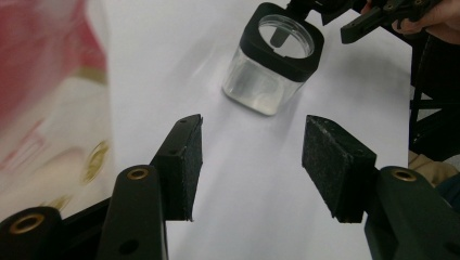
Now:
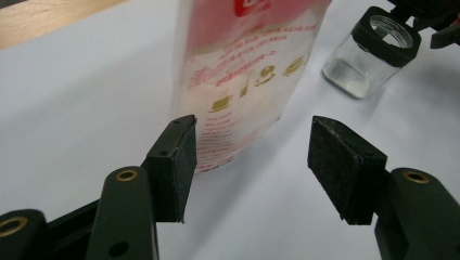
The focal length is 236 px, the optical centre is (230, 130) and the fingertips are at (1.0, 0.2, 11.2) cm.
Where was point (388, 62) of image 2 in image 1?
[289, 77]
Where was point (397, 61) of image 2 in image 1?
[297, 76]
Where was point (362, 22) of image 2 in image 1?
[249, 32]
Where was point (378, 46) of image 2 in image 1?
[272, 61]
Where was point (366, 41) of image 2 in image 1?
[258, 56]
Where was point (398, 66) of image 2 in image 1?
[301, 81]
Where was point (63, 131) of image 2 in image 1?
out of view
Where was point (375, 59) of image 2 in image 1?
[275, 74]
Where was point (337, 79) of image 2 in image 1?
[242, 96]
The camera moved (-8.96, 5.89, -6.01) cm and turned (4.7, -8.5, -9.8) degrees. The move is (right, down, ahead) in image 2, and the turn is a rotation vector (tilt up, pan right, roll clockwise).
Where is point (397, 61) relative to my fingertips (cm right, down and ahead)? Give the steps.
In image 1: (297, 76)
Lens distortion: small
Without the rotation = (297, 76) rotated by (-4.7, 8.5, 9.8) degrees = (343, 109)
Disparity in x = 343 − 397 = -54 px
Pixels from centre = 343 − 230 = 113 px
Depth = (focal length × move right − pixels from centre × move ahead) ÷ disparity = (236 × (-8.96) − 113 × (-6.01)) ÷ (-54) = (-2114.56 − (-679.13)) ÷ (-54) = -1435.43 ÷ (-54) = 26.6 cm
Right of the camera ≈ 19.1 cm
Down from the camera ≈ -7.8 cm
Offset = (right, down, depth) − fingertips = (19.1, -7.8, 26.6) − (1.0, 0.2, 11.2) = (18.1, -8.0, 15.4) cm
Between the fingers? no
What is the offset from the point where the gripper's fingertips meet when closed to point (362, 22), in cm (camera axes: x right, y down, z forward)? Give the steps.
In image 1: (249, 32)
Lens distortion: small
Without the rotation = (249, 32) rotated by (-4.7, 8.5, 9.8) degrees = (299, 59)
Disparity in x = 299 − 362 = -63 px
Pixels from centre = 299 − 230 = 69 px
Depth = (focal length × move right − pixels from centre × move ahead) ÷ disparity = (236 × (-8.96) − 69 × (-6.01)) ÷ (-63) = (-2114.56 − (-414.69)) ÷ (-63) = -1699.87 ÷ (-63) = 27.0 cm
Right of the camera ≈ 15.4 cm
Down from the camera ≈ -12.5 cm
Offset = (right, down, depth) − fingertips = (15.4, -12.5, 27.0) − (1.0, 0.2, 11.2) = (14.4, -12.7, 15.8) cm
Between the fingers? no
